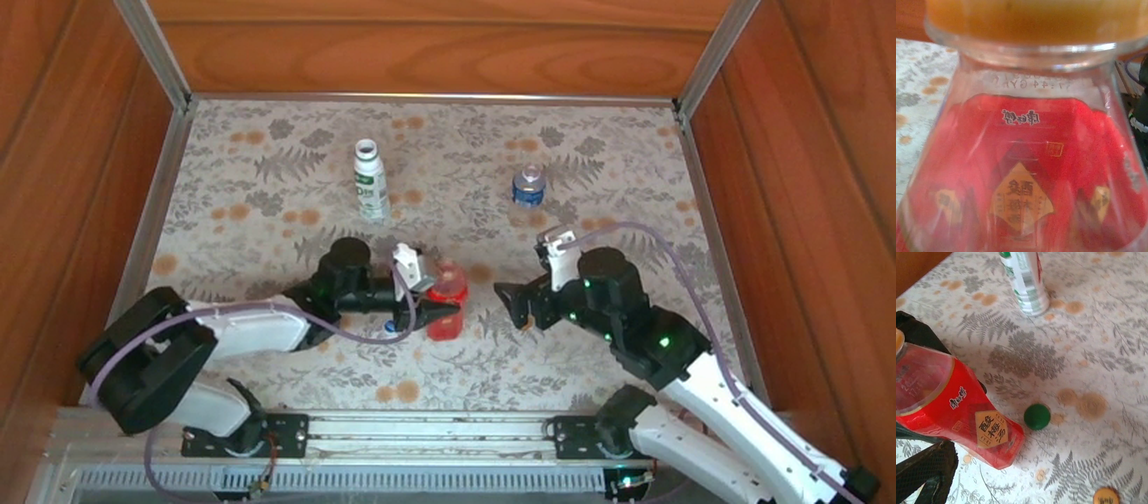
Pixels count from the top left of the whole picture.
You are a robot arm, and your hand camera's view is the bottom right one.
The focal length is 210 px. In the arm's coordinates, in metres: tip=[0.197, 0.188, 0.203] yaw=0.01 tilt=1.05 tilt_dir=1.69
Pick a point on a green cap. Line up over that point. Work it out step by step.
Green cap: at (1037, 416)
Where the gripper would land: (1082, 486)
Offset right in the picture ≈ -0.058 m
Offset up in the picture ≈ 0.097 m
Picture right, in the arm's axes = (cos(yaw), sin(yaw)) = (cos(0.01), sin(0.01)) = (1.000, 0.010)
Picture up, in the arm's axes = (-sin(yaw), cos(yaw)) = (-0.010, 1.000)
Move = offset right × picture right + offset up × picture up = -0.058 × (1.000, 0.010) + 0.097 × (-0.010, 1.000) = (-0.059, 0.096) m
Target = tip + move = (0.197, 0.188) + (-0.059, 0.096) = (0.138, 0.284) m
Length of the move = √((-0.059)² + 0.096²) = 0.113 m
Already lined up (within 0.02 m)? 0.113 ≥ 0.02, so no
